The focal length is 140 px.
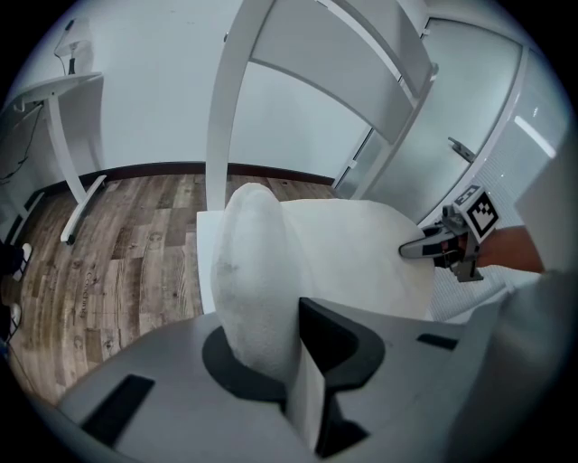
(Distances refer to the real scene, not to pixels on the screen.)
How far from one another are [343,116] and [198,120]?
1162 millimetres

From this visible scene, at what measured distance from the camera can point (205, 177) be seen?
0.93 m

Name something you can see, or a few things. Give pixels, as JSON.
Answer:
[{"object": "white chair seat", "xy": [203, 263]}, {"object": "white desk leg", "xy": [63, 151]}, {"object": "cushion", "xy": [263, 270]}]

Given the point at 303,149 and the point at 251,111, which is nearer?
the point at 251,111

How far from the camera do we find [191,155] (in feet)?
2.68

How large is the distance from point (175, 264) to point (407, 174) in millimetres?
1728

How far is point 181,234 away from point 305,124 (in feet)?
3.84

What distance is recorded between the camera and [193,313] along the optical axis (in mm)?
416

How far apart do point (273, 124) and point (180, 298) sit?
1.20 m

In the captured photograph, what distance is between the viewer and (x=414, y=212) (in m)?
0.94

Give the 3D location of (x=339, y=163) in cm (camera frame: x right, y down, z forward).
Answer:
(56.4, -76.2, 137.9)

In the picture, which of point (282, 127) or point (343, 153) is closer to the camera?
point (282, 127)

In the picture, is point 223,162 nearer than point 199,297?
Yes

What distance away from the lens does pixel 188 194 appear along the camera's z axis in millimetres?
765

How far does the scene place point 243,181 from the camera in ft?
3.44

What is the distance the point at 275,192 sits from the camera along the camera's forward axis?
3.596 ft

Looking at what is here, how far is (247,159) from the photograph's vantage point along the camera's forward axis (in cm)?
102.3

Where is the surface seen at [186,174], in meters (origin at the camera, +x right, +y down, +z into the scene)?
(-0.799, -0.442, 0.878)
